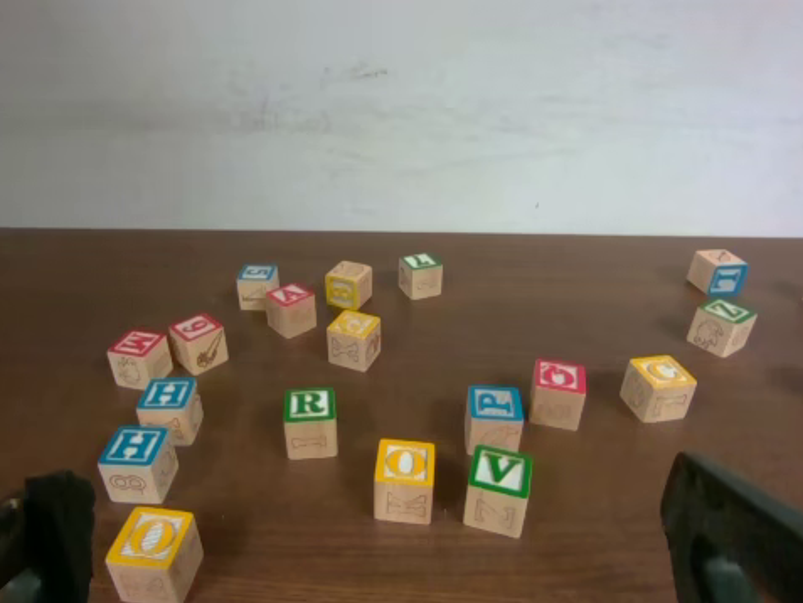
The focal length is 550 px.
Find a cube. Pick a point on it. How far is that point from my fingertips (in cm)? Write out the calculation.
Where the fingertips would meet: pixel (355, 498), depth: about 9.5 cm
Cube: pixel (155, 549), depth: about 24.3 cm
Ahead = object depth - fingertip depth = 24.3 - 9.5 = 14.8 cm
Right of the fingertips: about -9.1 cm
Down from the fingertips: about 7.6 cm
Straight-line distance = sqrt(ahead^2 + right^2 + down^2) = sqrt(14.8^2 + (-9.1)^2 + 7.6^2) = 19.0 cm
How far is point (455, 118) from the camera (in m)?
0.557
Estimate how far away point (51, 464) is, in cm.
32.9
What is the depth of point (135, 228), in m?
0.655
